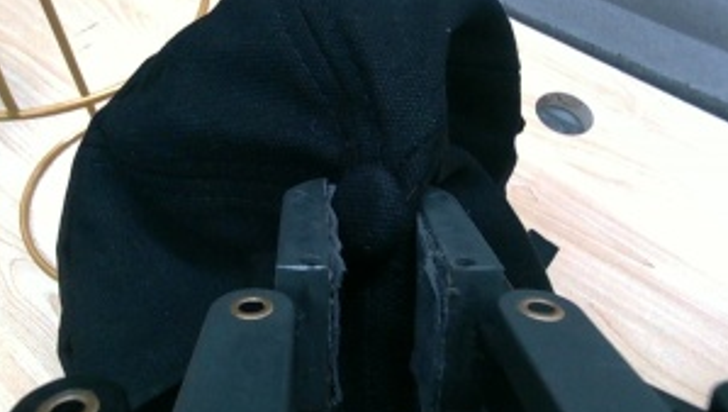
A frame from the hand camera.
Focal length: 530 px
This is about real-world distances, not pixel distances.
I'd like to know the distance between point (193, 93) and point (405, 191). -> Around 2.1 inches.
I'd like the distance from the camera to point (193, 93). -> Around 4.6 inches.
camera to point (237, 64) distance pls -> Around 4.4 inches.
State how much farther from the camera point (719, 249) is than point (405, 191). -> Around 12.4 inches.
From the camera, how far is point (622, 62)? -> Around 56.3 inches.
